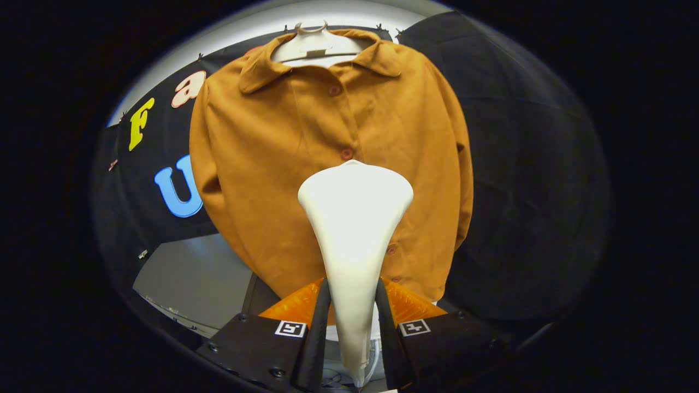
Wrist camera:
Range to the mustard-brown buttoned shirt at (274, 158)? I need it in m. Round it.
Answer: about 0.22 m
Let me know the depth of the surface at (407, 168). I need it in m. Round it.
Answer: about 0.25 m
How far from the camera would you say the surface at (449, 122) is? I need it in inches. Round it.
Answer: about 9 in
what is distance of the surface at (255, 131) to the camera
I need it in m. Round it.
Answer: about 0.20 m
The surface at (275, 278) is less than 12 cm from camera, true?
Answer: no
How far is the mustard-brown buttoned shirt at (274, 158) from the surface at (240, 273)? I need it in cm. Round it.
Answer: about 23 cm
